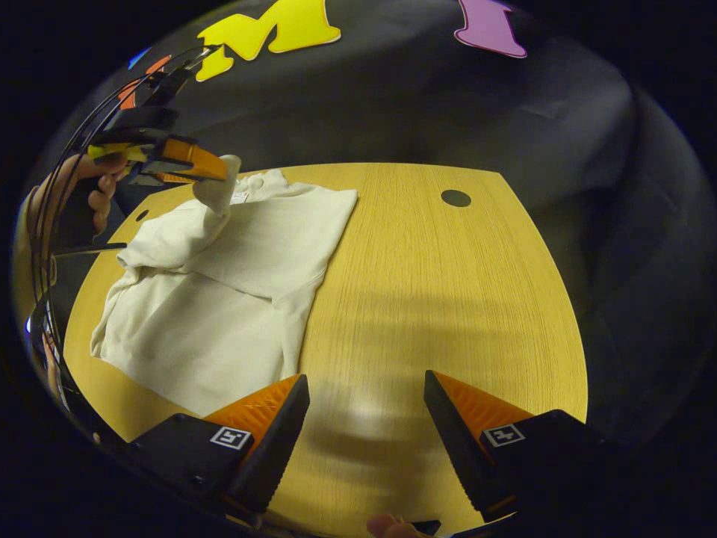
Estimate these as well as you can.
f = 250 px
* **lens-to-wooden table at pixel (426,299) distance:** 27cm.
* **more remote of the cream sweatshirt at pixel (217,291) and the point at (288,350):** The cream sweatshirt at pixel (217,291).
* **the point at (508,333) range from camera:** 23cm.
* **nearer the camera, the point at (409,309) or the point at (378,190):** The point at (409,309).
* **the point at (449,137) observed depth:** 44cm.
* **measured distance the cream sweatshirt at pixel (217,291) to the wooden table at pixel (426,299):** 27cm.
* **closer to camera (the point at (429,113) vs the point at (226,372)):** The point at (226,372).
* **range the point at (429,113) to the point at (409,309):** 46cm.
